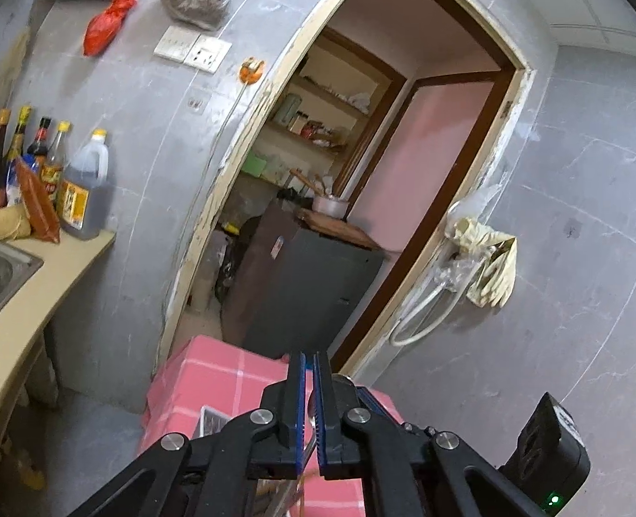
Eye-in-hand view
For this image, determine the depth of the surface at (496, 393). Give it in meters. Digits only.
0.656
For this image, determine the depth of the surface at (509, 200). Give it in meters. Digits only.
0.850
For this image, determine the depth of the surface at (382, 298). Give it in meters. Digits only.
1.072
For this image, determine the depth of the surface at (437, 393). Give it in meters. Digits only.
0.836
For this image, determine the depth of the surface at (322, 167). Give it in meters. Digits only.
2.085
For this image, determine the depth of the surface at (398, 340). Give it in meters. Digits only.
0.992
